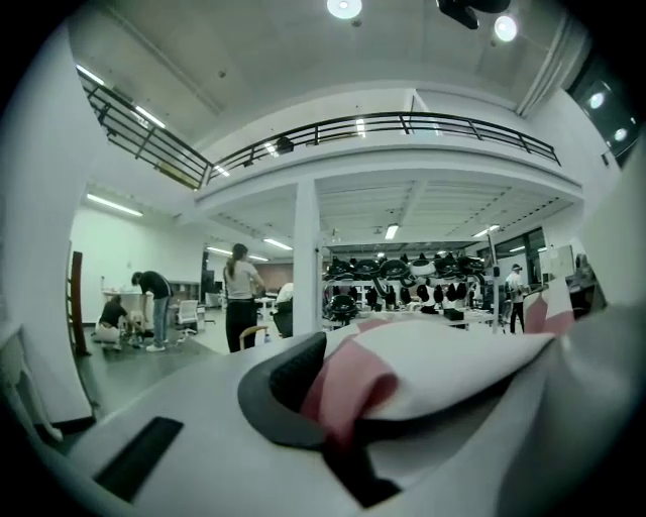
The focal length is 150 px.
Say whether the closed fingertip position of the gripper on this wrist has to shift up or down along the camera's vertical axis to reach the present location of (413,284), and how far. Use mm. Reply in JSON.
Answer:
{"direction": "down", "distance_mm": 206}

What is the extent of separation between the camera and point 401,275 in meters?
1.41

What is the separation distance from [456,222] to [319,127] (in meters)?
3.89

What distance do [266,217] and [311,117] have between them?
3.89 meters

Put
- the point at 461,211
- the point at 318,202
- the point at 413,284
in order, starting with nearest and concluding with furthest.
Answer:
the point at 413,284 < the point at 318,202 < the point at 461,211

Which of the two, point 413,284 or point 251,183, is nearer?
point 413,284

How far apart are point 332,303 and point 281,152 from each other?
2641 millimetres

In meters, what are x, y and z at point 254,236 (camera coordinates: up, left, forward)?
(0.586, 2.068, 4.278)

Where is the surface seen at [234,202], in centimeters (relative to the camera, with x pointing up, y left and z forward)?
(88.1, 146.3, 220.5)

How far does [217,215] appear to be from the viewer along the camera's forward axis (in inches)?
120.02

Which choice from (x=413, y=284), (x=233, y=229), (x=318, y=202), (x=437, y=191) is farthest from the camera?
(x=233, y=229)

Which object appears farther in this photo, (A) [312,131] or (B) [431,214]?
(B) [431,214]

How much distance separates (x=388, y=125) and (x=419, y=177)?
3.611 ft

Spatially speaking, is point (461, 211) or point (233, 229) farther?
point (233, 229)

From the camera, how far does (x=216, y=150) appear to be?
474.7cm

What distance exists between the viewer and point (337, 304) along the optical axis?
5.345 ft

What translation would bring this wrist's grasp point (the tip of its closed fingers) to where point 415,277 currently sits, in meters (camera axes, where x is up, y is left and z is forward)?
(-0.147, -0.868, 1.243)

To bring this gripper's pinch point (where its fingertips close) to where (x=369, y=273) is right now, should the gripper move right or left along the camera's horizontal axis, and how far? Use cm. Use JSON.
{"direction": "right", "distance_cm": 44.5}

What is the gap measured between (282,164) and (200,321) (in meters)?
4.28

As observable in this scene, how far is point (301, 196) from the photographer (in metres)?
1.74

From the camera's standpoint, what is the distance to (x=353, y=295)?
6.805 ft

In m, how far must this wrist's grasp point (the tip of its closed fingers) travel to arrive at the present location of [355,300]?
2.05

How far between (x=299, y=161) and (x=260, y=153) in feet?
4.52

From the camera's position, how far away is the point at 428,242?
1487 mm

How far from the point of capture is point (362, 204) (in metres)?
2.83

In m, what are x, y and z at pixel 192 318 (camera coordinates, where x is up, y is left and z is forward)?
(-1.517, 3.235, 2.898)

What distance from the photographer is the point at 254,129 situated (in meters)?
4.30
